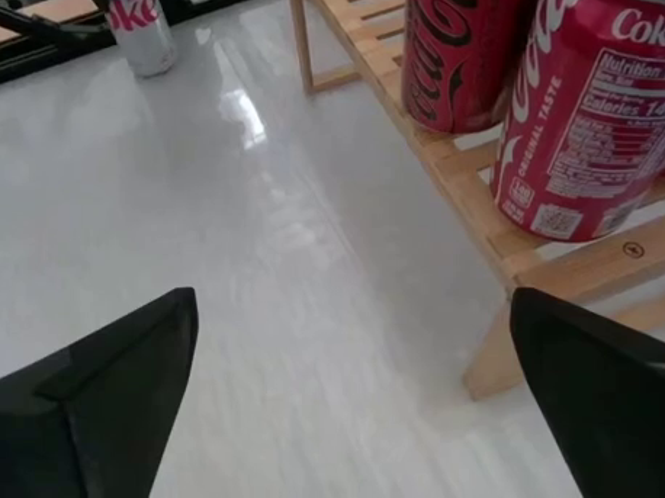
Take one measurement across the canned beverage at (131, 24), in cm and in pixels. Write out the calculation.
True size ≈ 6.4 cm
Edges: (113, 32), (163, 13)
Apparent size = √((163 - 113)² + (32 - 13)²) = 53 px
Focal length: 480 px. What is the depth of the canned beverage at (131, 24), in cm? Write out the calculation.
Depth = focal length · true size / apparent size = 480 · 6.4 / 53 = 58.0 cm
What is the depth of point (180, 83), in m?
0.606
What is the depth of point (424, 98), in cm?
25.5
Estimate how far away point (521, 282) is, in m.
0.220
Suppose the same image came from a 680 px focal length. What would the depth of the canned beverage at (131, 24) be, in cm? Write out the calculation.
Depth = focal length · true size / apparent size = 680 · 6.4 / 53 = 82.1 cm
